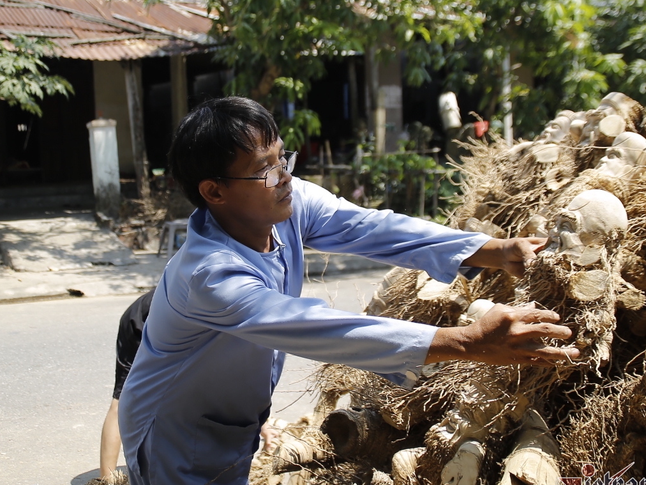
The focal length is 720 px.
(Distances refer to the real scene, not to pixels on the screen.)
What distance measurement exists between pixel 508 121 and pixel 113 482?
37.0ft

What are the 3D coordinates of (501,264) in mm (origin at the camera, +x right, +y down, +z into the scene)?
(504, 64, 2082)

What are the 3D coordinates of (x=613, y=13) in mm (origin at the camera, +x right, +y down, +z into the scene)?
(5022, -3974, 12935)

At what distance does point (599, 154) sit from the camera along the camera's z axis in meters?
2.90

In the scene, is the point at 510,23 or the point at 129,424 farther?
the point at 510,23

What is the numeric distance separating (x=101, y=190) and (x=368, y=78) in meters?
4.91

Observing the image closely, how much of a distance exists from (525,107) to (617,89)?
1.94 meters

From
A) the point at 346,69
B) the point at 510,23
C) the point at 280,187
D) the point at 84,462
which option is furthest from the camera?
the point at 346,69

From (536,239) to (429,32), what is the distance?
906 cm

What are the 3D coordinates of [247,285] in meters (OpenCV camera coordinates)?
(-0.17, 0.10, 1.63)

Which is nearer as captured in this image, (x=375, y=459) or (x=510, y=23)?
(x=375, y=459)

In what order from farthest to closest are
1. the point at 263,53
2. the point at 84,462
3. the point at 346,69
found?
1. the point at 346,69
2. the point at 263,53
3. the point at 84,462

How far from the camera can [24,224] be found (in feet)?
34.8

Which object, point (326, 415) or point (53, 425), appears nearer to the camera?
point (326, 415)

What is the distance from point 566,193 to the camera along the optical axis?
249cm

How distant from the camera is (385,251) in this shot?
2.15 metres

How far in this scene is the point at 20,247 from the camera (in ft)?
30.5

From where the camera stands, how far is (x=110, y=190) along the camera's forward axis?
1097 cm

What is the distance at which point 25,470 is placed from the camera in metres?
3.58

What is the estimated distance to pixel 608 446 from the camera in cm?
201

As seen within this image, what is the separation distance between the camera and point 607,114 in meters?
2.93

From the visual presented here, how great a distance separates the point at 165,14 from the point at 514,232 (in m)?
11.3

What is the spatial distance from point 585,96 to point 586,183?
31.0 feet
